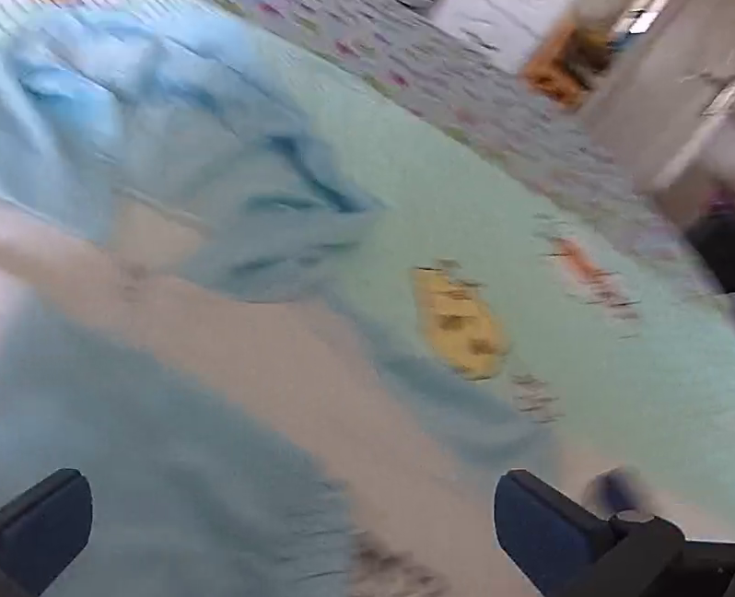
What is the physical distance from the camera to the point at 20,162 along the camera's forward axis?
0.674 ft

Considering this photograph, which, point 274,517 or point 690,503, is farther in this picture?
point 690,503

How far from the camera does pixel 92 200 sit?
213 mm

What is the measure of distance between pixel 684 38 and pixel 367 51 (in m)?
2.817

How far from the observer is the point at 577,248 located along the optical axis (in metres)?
0.456

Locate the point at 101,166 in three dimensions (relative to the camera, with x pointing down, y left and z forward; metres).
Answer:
(-0.048, 0.093, 0.228)

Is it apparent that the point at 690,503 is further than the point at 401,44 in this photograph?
No

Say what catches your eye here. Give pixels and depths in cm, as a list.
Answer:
- crumpled light blue shirt (186, 141): 27.2 cm

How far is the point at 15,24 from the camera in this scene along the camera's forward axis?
10.95 inches

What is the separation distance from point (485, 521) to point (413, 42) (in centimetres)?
51.7

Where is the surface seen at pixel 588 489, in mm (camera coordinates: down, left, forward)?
(76, -90, 260)

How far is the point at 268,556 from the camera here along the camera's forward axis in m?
0.159

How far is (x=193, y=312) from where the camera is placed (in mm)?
204

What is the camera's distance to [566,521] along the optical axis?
0.113 meters

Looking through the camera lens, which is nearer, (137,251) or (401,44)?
(137,251)

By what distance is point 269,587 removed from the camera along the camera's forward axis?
0.503 ft

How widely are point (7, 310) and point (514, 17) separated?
2.372m

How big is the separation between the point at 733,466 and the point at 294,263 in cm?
30.1
